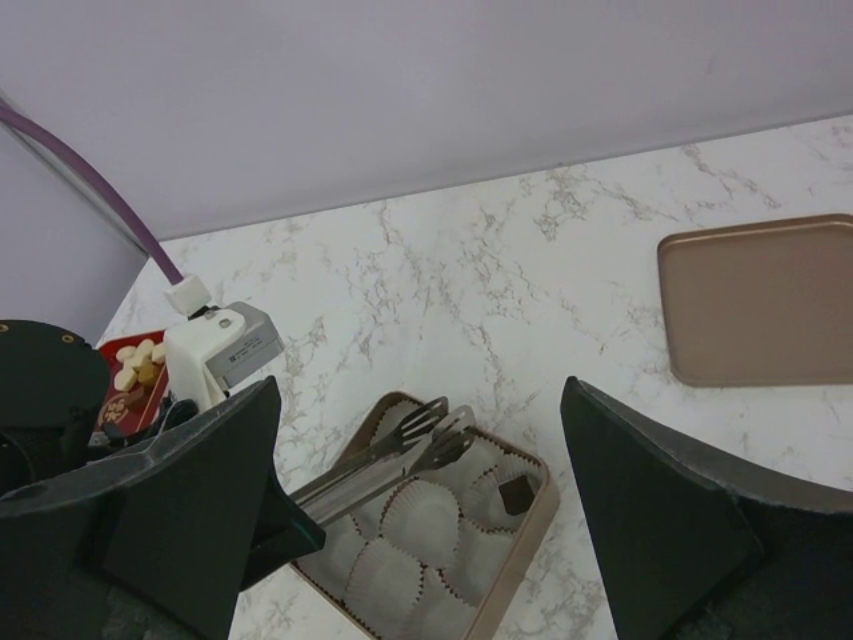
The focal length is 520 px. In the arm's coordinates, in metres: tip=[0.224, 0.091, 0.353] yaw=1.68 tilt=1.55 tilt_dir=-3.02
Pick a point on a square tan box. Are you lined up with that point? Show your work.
Square tan box: at (528, 539)
Where the gripper would land, going straight down: (580, 612)
Gap right in the picture ≈ -0.027 m
Gap up in the picture ≈ 0.047 m
Picture right, in the arm's axes = (cos(yaw), sin(yaw)) = (cos(1.68), sin(1.68)) = (-0.109, 0.994)
Picture up, in the arm's axes = (-sin(yaw), cos(yaw)) = (-0.994, -0.109)
Move = gap right × picture right + gap up × picture up = -0.027 × (-0.109, 0.994) + 0.047 × (-0.994, -0.109) = (-0.044, -0.032) m
Goal = tip + move = (0.224, 0.091) + (-0.044, -0.032) = (0.180, 0.059) m
Length of the move = √((-0.044)² + (-0.032)²) = 0.054 m
Lined up (within 0.02 m)? 0.054 ≥ 0.02, so no
